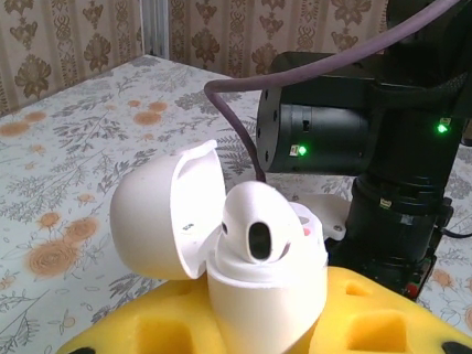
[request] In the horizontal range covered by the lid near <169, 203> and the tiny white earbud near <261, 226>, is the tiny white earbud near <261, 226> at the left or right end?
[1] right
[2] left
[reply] [1]
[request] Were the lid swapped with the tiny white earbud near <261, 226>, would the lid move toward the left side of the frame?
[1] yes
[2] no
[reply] [2]
